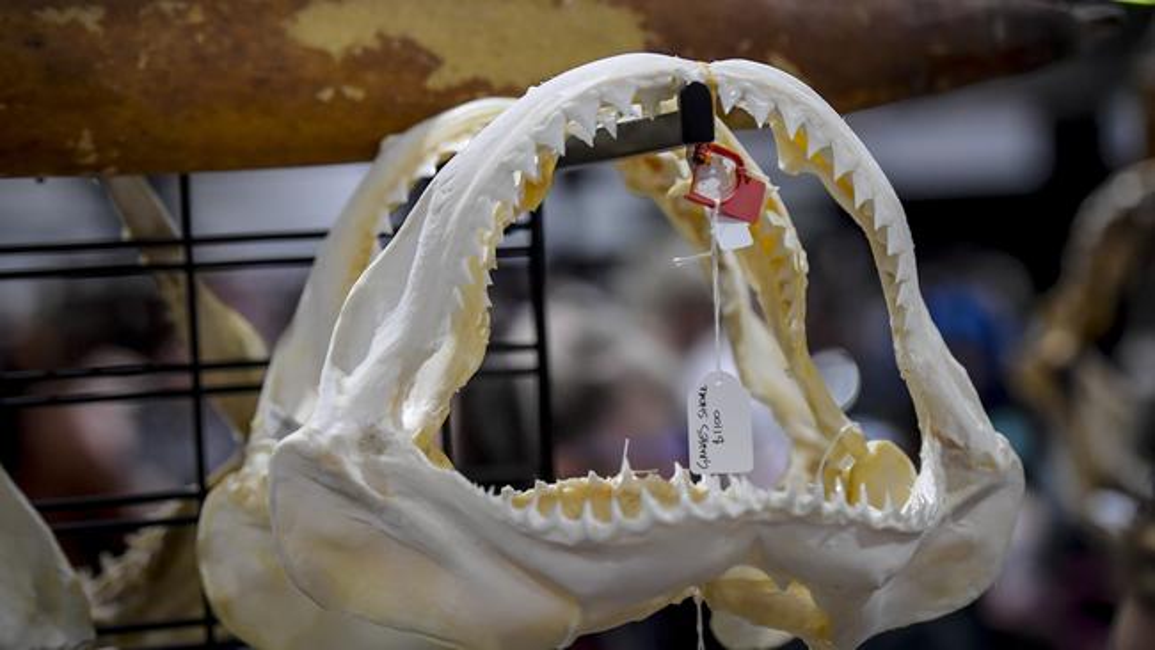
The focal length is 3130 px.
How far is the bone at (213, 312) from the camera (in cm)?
180.7
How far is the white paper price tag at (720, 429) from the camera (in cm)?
144.1
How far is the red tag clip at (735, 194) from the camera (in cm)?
144.8
